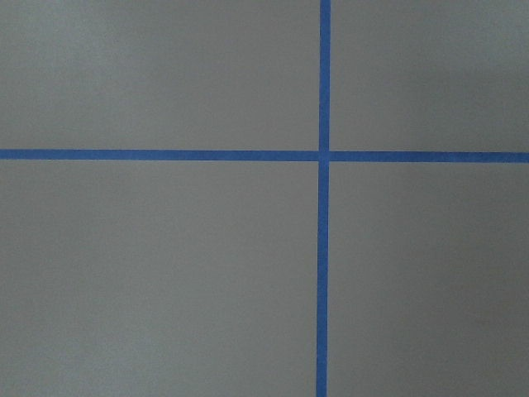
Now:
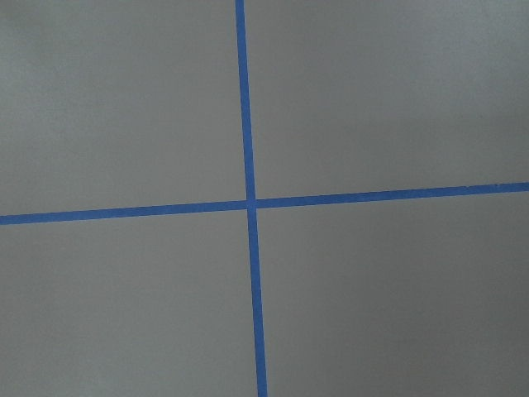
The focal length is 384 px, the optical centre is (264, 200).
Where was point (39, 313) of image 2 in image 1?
[83, 259]
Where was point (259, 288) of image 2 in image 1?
[326, 250]
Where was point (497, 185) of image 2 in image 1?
out of view
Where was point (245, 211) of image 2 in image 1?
[316, 163]
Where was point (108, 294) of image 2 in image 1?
[159, 243]
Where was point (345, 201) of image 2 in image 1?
[433, 160]
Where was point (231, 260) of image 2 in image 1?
[296, 217]
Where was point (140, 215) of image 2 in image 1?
[197, 159]
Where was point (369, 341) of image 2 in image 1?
[446, 318]
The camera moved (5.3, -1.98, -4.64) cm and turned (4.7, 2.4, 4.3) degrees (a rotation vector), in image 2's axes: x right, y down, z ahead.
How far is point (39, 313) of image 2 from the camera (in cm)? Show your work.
In image 1: (83, 259)
Lens distortion: small
Corrected for the turn = (83, 259) rotated by (-4.7, -2.4, -4.3) degrees = (66, 308)
Disparity in x = 66 - 39 = 27 px
Pixels from centre = 66 - 264 = -198 px
Depth = (focal length * move right - pixels from centre * move ahead) / disparity = (384 * 5.3 - (-198) * (-4.64)) / 27 = (2035.2 - 918.72) / 27 = 1116.48 / 27 = 41.4 cm
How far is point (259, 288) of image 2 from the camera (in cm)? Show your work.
In image 1: (326, 250)
Lens distortion: small
Corrected for the turn = (326, 250) rotated by (-4.7, -2.4, -4.3) degrees = (315, 278)
Disparity in x = 315 - 259 = 56 px
Pixels from centre = 315 - 264 = 51 px
Depth = (focal length * move right - pixels from centre * move ahead) / disparity = (384 * 5.3 - 51 * (-4.64)) / 56 = (2035.2 - (-236.64)) / 56 = 2271.84 / 56 = 40.6 cm
